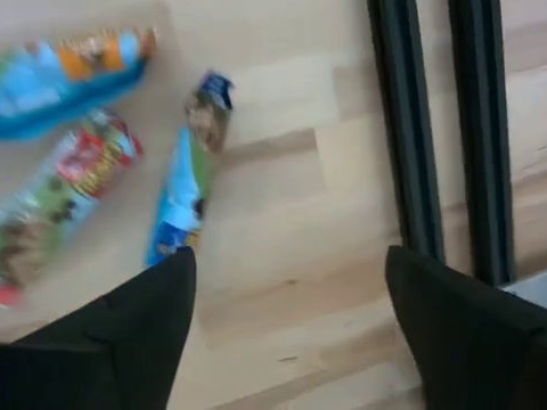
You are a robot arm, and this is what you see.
Where along the depth axis is point column 105, row 27, counting from the camera? Give it in inches. Return JSON.

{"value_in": 7.8}

depth from camera for point column 262, row 84
Give it in inches. Return JSON.

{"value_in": 8.7}

Which is nearer in depth, point column 212, row 24 or point column 513, row 56? Return JSON.

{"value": "point column 212, row 24"}

Where along the depth axis is point column 52, row 328, counting from the camera? Give it in inches. Return JSON.

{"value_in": 2.4}

